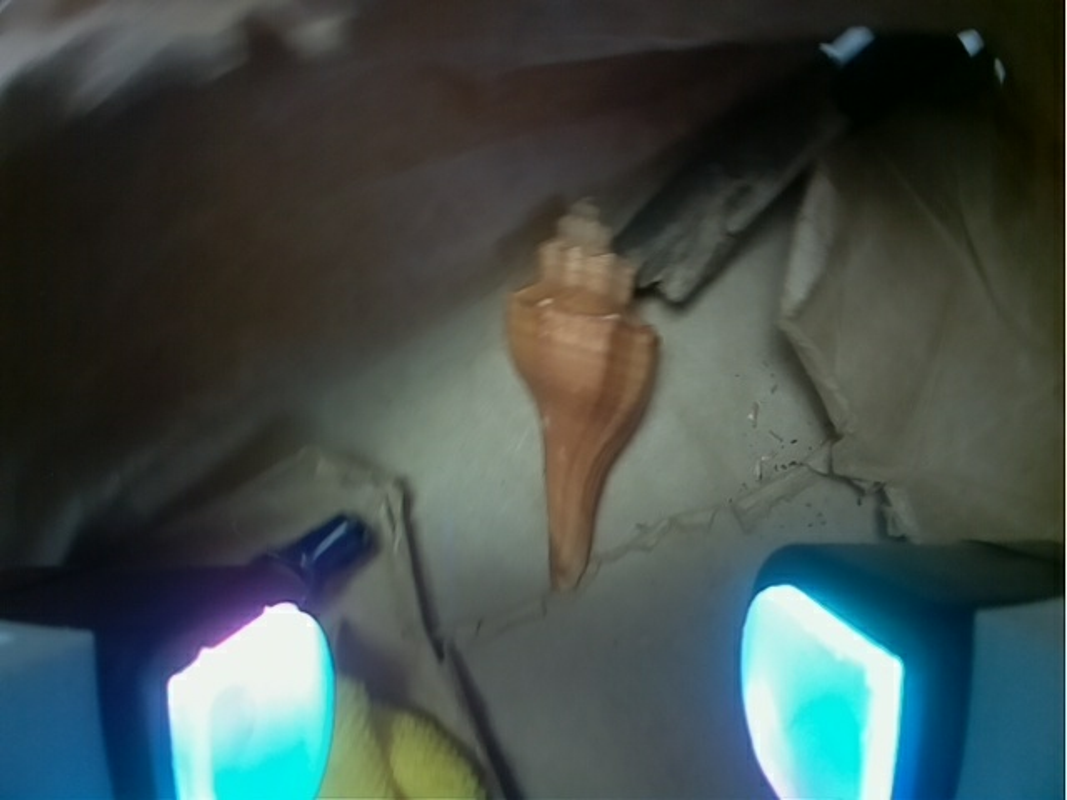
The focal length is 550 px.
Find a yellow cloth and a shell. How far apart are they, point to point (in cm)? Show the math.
Yellow cloth: at (392, 759), depth ~ 11.0 cm
Shell: at (582, 375), depth ~ 10.9 cm
Difference in the image plane ~ 8.8 cm
Depth difference = 11.0 - 10.9 = 0.1 cm
Straight-line distance = sqrt(difference in the image plane**2 + depth difference**2) = sqrt(8.8**2 + 0.1**2) = 8.8 cm
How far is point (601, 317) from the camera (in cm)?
10.7
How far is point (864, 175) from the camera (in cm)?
11.4
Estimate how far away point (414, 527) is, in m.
0.13
